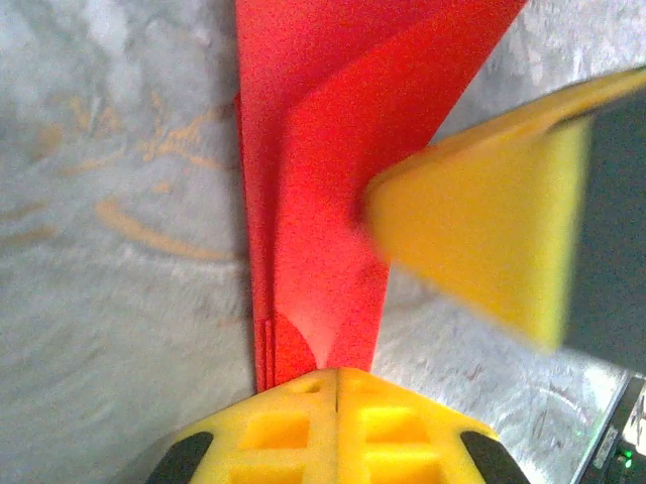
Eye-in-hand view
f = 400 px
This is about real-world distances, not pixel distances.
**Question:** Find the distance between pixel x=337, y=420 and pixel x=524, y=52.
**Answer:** 14.5 centimeters.

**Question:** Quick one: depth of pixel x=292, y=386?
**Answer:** 8.0 centimeters.

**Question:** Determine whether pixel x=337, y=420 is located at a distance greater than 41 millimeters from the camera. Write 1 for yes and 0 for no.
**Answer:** 1

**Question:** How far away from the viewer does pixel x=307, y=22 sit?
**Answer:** 7.8 centimeters.

